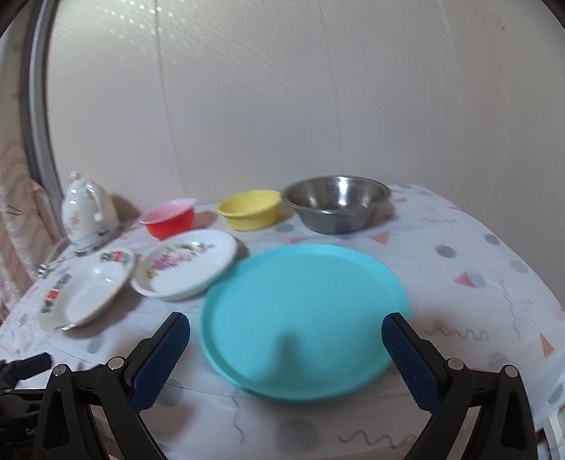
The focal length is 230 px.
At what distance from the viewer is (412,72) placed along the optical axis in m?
0.409

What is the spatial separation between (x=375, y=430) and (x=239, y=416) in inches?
3.72

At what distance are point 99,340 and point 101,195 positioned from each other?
32.3cm

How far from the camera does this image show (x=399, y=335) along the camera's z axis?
0.085 meters

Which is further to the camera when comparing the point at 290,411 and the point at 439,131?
the point at 439,131

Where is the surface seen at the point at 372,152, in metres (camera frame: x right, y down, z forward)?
(0.214, -0.188, 0.507)

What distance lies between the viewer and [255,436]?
0.108 metres

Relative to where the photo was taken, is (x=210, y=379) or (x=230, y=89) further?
(x=230, y=89)

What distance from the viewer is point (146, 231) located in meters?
0.452

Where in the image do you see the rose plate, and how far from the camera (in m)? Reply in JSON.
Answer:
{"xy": [186, 264], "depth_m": 0.309}

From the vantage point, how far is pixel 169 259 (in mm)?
318

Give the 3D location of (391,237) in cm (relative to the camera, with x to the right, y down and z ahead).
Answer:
(15.6, 1.0, 31.0)

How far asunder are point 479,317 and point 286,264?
0.762 feet

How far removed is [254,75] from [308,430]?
56.7 cm

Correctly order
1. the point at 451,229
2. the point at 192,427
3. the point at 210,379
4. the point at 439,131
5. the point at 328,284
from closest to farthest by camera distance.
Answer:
the point at 192,427, the point at 210,379, the point at 328,284, the point at 451,229, the point at 439,131

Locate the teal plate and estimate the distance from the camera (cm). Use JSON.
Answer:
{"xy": [305, 321], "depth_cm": 20.0}

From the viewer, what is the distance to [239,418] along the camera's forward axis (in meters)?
0.122

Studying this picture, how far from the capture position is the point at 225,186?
53.8 cm

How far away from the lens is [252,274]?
27.2 centimetres
